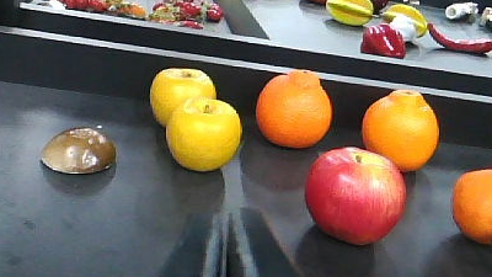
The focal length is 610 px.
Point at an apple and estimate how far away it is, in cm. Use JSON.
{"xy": [356, 190], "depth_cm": 56.7}
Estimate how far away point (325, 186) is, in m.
0.579
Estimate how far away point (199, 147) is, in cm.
65.2
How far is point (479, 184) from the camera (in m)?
0.632
